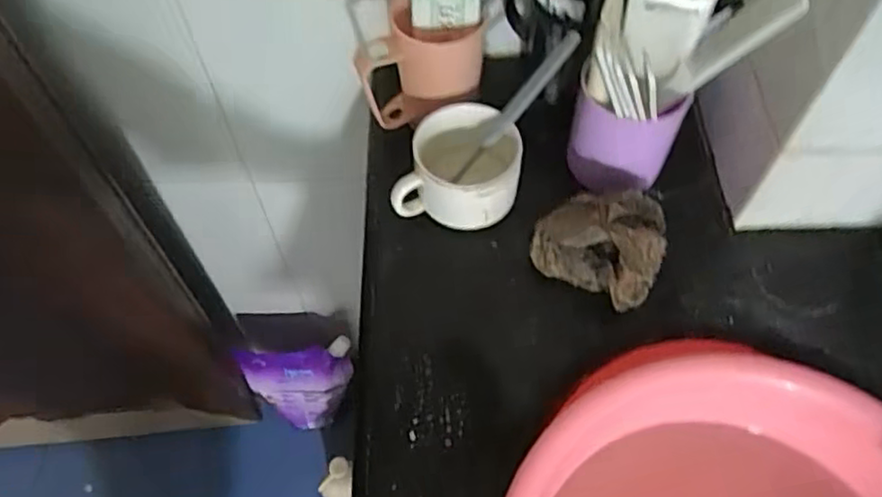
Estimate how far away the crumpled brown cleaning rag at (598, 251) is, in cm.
53.2
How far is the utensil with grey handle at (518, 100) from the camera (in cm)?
54.4
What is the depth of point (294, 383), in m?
1.127
